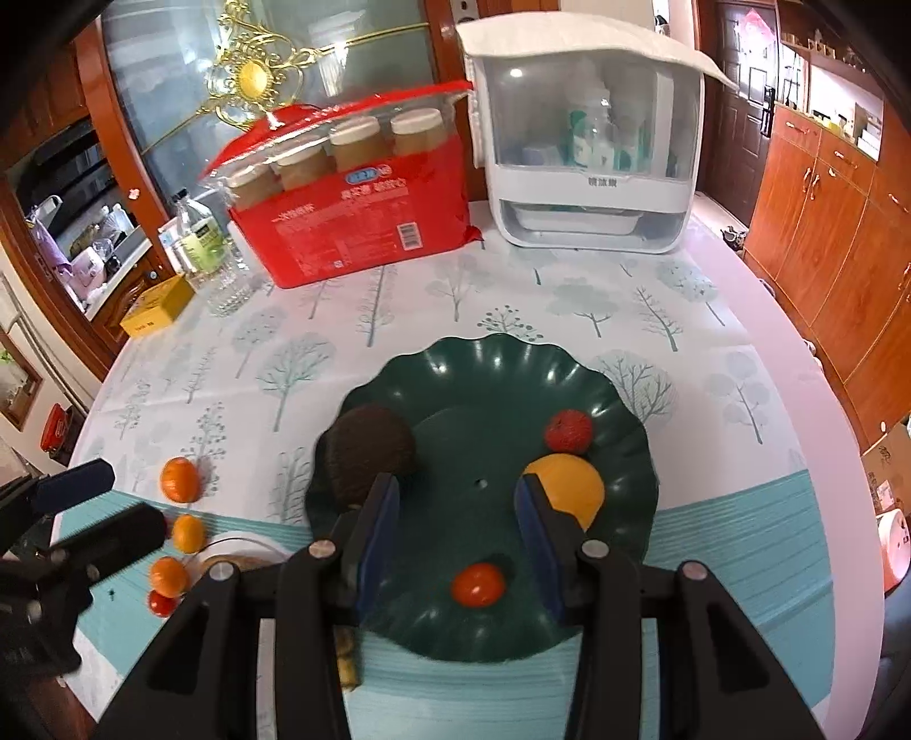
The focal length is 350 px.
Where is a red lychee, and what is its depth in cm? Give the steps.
Pixel: (568, 432)
Opposite edges: (545, 429), (593, 434)
Apparent span = √((593 − 545)² + (434 − 429)²) = 48 px
Actual span ≈ 3.3 cm
Distance from the camera = focal length × actual span / apparent span = 350 × 3.3 / 48 = 24.1 cm
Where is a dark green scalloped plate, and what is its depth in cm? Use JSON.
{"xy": [484, 353], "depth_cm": 28.5}
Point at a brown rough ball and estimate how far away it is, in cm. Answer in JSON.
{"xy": [370, 450], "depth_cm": 20.9}
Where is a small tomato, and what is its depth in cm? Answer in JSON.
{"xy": [479, 584], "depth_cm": 17.6}
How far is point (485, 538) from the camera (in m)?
0.212
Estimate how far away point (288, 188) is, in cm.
31.2
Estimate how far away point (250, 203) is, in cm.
31.0
